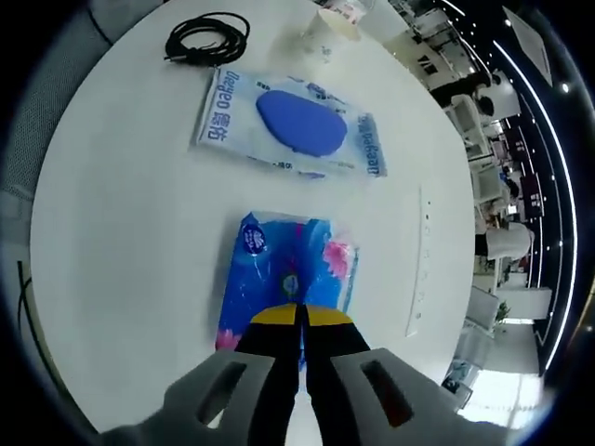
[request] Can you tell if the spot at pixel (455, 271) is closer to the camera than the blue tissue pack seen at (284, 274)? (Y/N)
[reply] N
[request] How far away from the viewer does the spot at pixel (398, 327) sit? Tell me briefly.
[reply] It's roughly 26.5 cm from the lens.
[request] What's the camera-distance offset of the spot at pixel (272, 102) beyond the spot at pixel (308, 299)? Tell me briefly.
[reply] I'd say 5.9 cm.
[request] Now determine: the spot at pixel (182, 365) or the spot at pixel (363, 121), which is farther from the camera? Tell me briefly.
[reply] The spot at pixel (363, 121), it's more distant.
